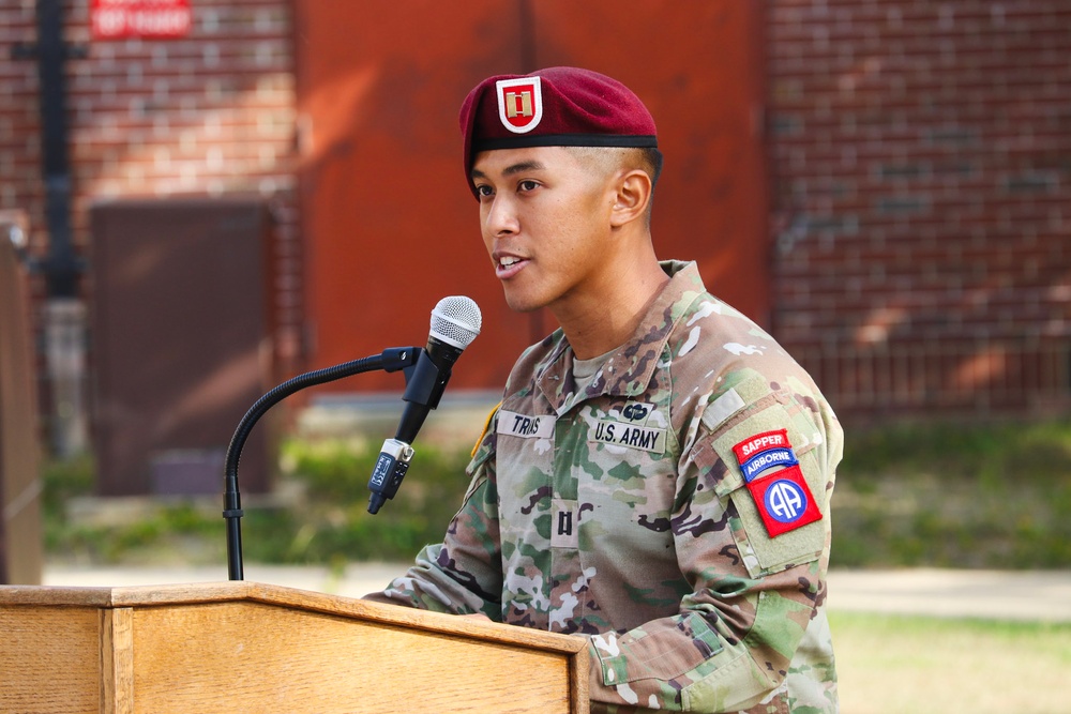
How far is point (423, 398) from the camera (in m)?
4.539
